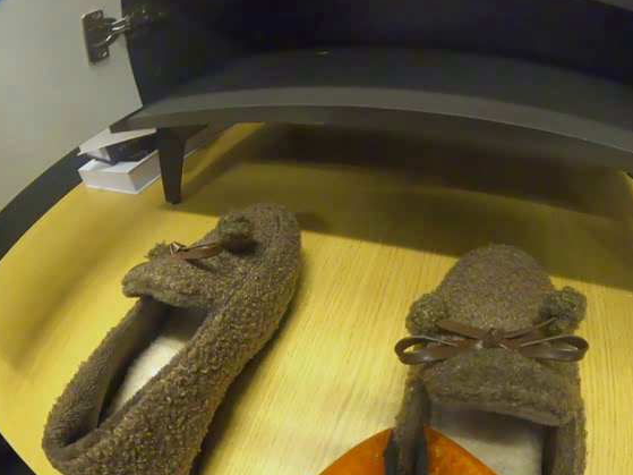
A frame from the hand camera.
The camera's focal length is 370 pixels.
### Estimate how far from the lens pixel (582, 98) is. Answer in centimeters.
18.7cm

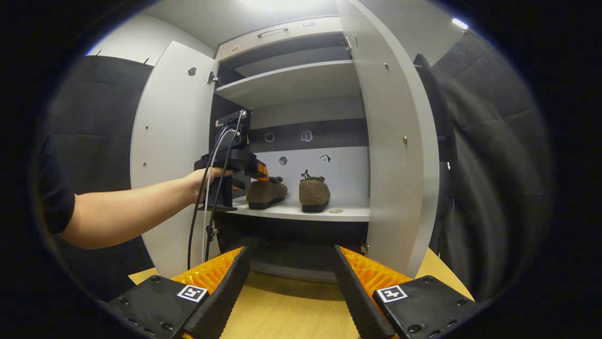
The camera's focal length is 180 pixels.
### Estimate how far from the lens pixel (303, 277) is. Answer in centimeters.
35.4cm

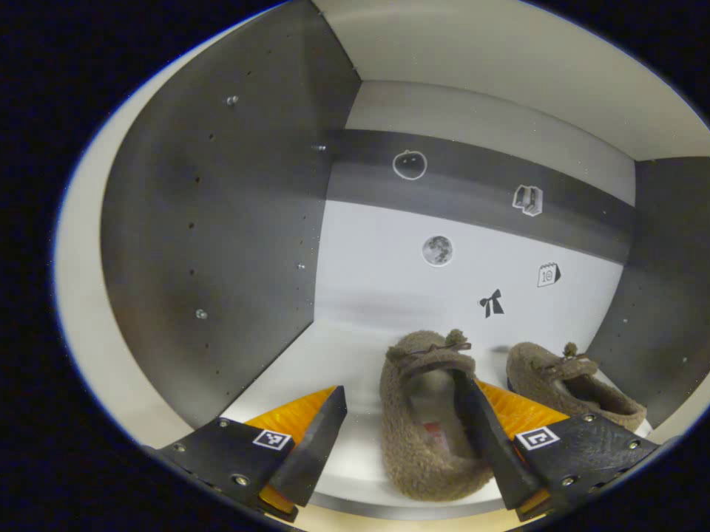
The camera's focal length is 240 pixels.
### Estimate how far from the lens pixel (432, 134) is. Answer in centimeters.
25.4cm

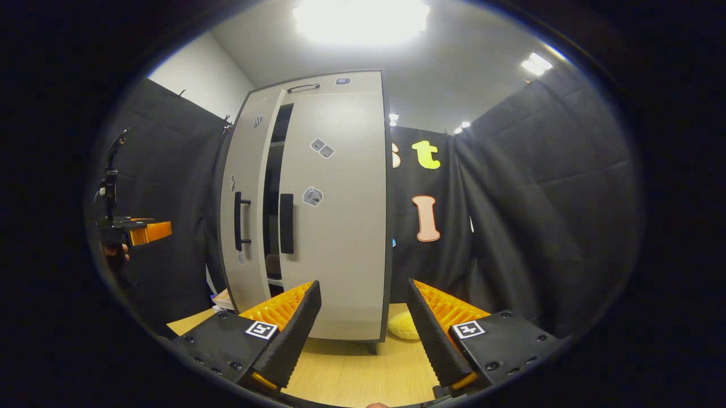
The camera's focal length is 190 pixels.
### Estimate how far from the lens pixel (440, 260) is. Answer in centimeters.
98.7cm

